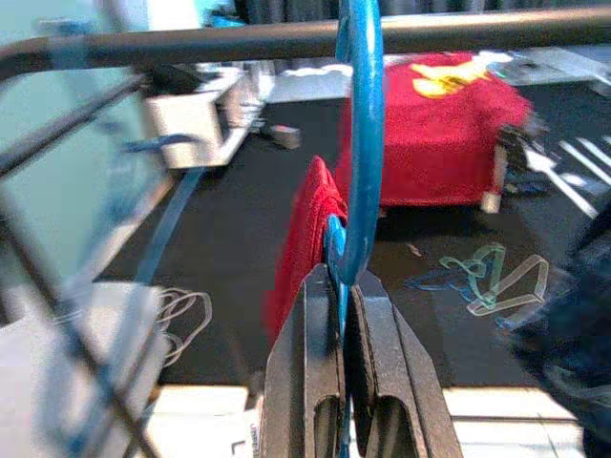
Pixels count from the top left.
Of point <263, 28> and point <382, 391>, the shallower in depth is point <382, 391>.
From the lens, point <478, 16> is about 0.20 metres away.
The distance from the camera to point <322, 392> is 0.07 metres.
The estimated distance from point <144, 296> to point <263, 28> is 0.89 metres.
Subtracting the depth of point <392, 311> from that of point <144, 296> gives 0.88 metres.
Relative to the camera, point <412, 418> sits at a depth of 0.06 metres.
